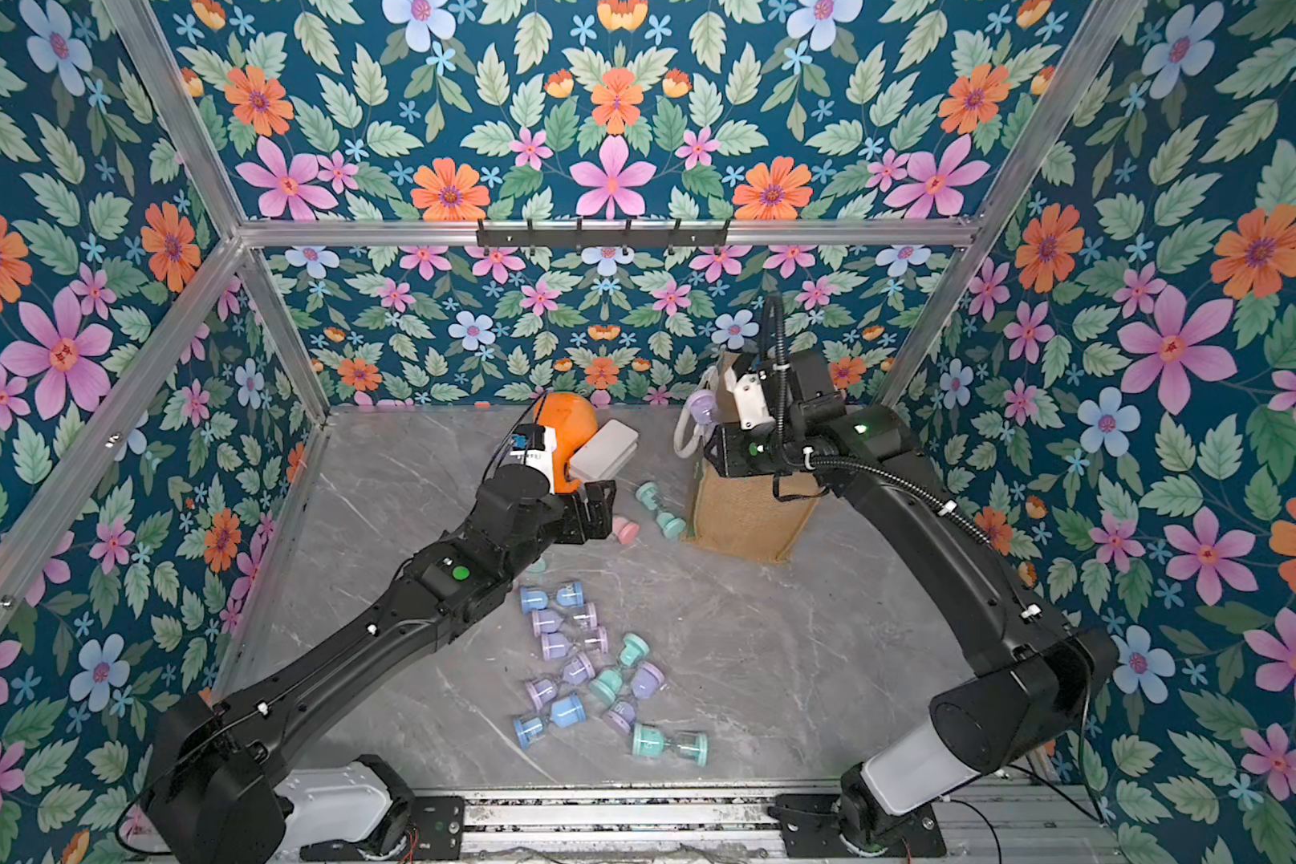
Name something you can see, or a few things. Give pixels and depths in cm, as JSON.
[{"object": "purple hourglass", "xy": [542, 691], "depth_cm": 83.2}, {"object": "teal hourglass near bag", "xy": [647, 492], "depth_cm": 105.0}, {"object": "teal hourglass", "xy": [635, 647], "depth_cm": 88.3}]
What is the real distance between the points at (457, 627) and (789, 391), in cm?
39.9
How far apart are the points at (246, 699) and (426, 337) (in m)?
0.81
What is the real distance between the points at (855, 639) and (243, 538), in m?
1.02
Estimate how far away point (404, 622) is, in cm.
50.1
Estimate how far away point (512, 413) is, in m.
1.24
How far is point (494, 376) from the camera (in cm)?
120.5
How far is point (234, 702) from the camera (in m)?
0.43
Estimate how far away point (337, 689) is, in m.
0.46
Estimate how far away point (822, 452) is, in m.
0.53
